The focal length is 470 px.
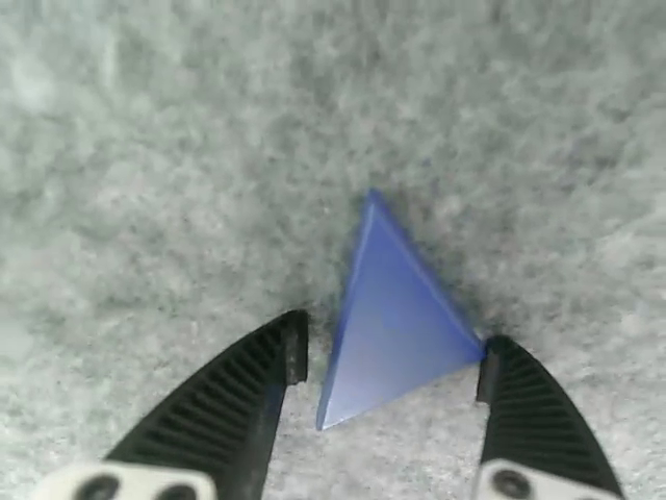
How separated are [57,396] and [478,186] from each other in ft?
0.448

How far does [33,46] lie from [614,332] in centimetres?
14.0

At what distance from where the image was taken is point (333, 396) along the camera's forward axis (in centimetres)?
12.7

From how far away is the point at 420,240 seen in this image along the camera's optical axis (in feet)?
0.349

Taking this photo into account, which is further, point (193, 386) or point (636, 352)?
point (636, 352)

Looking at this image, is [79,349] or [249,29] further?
[79,349]

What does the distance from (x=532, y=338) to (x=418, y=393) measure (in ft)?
0.116

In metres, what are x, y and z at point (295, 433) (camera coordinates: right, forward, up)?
(-0.015, 0.148, -0.058)

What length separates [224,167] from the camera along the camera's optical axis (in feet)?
0.326

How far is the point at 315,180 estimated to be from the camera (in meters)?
0.100

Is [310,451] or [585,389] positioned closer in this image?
[585,389]

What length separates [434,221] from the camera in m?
0.103

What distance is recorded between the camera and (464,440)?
0.469 ft

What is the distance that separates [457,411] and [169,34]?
0.119 m

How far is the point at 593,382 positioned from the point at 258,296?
0.091m

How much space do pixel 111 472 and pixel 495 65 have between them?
0.094 metres

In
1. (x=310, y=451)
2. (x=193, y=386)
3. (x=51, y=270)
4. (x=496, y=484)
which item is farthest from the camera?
(x=310, y=451)

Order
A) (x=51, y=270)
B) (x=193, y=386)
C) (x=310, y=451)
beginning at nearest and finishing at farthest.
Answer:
(x=193, y=386)
(x=51, y=270)
(x=310, y=451)

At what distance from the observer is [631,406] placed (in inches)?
5.05

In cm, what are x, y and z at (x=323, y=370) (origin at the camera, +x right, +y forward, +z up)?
(-0.5, 12.7, -3.2)

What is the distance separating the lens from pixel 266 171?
0.099m

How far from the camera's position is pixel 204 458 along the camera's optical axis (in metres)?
0.081

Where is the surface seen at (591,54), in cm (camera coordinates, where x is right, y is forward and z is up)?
(4.4, 8.3, 3.5)
